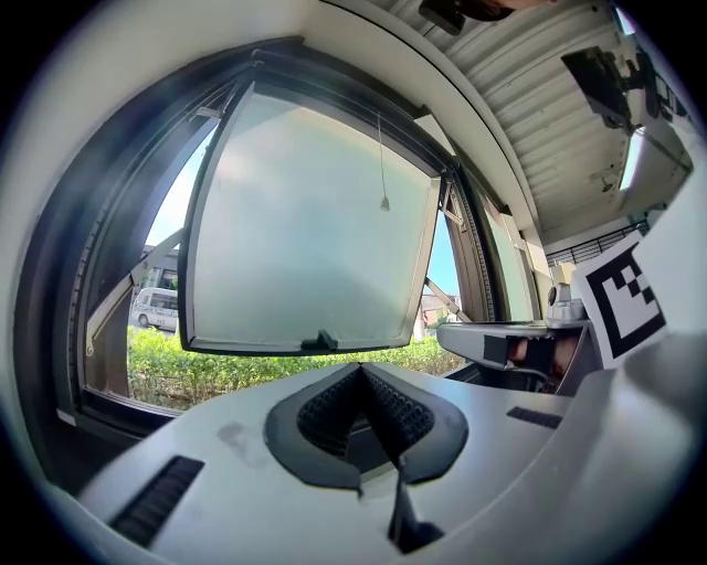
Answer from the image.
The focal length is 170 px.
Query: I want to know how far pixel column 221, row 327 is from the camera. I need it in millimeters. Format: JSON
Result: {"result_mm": 376}
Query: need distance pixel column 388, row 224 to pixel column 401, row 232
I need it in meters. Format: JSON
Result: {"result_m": 0.069}
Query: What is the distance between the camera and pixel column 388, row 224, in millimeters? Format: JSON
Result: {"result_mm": 584}
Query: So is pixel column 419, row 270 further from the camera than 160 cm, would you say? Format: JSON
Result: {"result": false}
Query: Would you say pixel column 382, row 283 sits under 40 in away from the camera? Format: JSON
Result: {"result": true}
